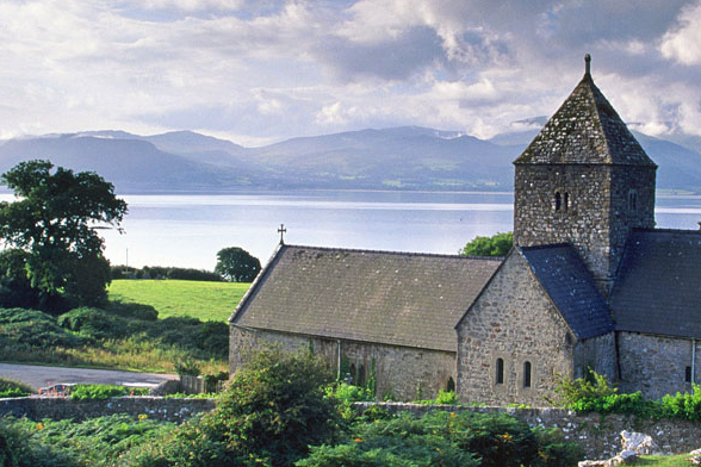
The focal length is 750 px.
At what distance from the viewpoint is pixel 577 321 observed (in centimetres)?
2391

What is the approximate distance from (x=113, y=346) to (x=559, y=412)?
30506mm

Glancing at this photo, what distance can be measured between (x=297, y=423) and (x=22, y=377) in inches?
984

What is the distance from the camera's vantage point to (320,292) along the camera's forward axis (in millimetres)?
31630

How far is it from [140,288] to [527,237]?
148 feet

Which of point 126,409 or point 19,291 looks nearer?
point 126,409

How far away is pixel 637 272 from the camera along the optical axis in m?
26.3

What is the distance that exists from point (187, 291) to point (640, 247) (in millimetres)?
43552

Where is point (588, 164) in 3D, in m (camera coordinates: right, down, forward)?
(8.66, -2.49, 26.86)

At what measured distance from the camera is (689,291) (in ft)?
81.8

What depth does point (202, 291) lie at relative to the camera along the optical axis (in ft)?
207

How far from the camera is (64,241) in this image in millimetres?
54270

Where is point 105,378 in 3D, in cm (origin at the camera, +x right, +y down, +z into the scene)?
(-1112, 659, 3527)

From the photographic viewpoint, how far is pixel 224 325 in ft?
150

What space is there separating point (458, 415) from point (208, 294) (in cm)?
4574

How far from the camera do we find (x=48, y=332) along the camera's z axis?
45177mm

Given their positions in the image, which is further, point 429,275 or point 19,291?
point 19,291

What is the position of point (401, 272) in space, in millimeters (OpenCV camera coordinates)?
(2124, 1571, 30844)

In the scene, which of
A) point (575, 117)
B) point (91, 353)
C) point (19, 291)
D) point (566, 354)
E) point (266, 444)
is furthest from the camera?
point (19, 291)

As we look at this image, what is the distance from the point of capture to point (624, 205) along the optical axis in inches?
1062

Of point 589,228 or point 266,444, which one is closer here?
point 266,444

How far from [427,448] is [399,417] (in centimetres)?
377

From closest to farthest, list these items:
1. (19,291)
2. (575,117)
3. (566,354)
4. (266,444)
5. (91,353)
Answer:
(266,444)
(566,354)
(575,117)
(91,353)
(19,291)
